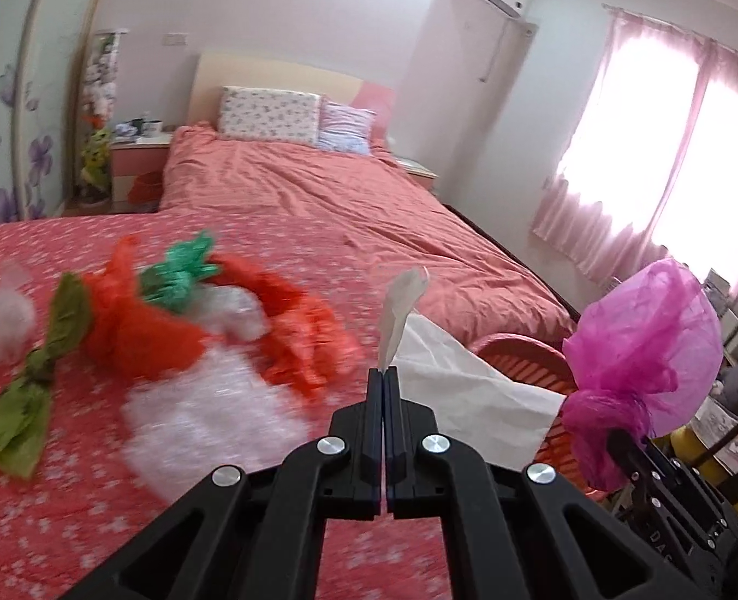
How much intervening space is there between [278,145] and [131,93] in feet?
3.830

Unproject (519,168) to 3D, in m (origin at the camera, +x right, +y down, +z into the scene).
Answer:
(1.361, -1.202, 2.688)

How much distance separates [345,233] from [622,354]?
106.4 centimetres

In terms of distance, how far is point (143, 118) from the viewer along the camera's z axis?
1629mm

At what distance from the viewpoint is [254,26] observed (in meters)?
1.611

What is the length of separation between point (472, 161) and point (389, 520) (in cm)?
348.0

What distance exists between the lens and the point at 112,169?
1.489m

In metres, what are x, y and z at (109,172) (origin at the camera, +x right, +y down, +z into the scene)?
(-1.634, -0.786, 1.531)

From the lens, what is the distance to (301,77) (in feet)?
6.382

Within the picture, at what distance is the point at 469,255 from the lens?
1.353 m

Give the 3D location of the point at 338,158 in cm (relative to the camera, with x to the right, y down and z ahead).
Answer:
(-20.5, -91.1, 203.0)

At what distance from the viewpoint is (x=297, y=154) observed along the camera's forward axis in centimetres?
187.3

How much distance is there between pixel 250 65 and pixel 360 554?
245.1 centimetres

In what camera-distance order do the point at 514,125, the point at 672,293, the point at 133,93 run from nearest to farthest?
the point at 672,293
the point at 133,93
the point at 514,125

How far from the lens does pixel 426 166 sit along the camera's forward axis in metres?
3.021

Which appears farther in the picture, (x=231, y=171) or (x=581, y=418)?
(x=231, y=171)

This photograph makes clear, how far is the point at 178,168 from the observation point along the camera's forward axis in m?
1.328

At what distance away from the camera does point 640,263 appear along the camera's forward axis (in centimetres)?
176.8

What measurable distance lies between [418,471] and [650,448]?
18.1 cm

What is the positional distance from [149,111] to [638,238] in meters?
3.499

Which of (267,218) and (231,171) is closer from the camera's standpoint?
(267,218)

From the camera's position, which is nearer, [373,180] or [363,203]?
[363,203]

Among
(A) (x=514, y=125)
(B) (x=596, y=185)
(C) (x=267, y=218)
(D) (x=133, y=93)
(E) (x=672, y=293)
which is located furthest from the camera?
(A) (x=514, y=125)
